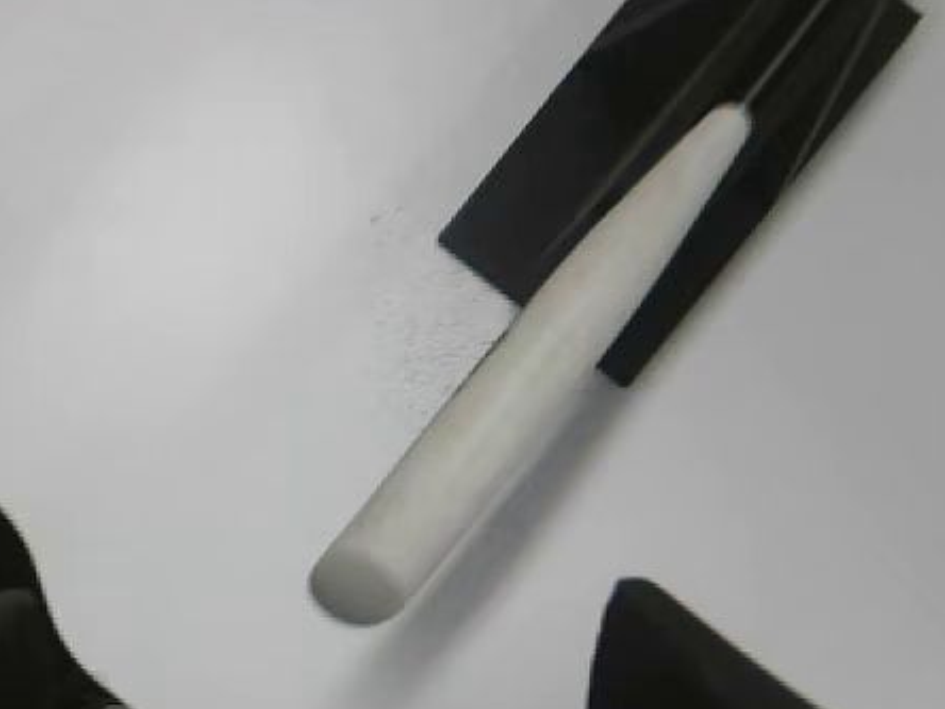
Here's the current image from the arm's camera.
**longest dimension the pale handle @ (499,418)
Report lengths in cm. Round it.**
13cm.

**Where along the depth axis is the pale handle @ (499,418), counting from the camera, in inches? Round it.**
8in.

